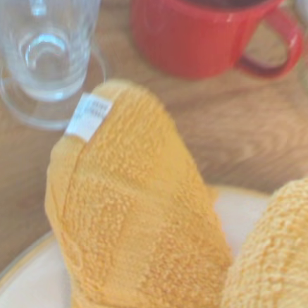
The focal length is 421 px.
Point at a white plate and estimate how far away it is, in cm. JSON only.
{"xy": [25, 285], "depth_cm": 20.7}
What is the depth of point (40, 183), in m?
0.246
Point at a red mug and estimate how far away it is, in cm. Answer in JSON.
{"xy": [208, 25], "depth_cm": 22.1}
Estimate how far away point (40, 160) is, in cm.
25.0
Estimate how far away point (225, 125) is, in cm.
27.4
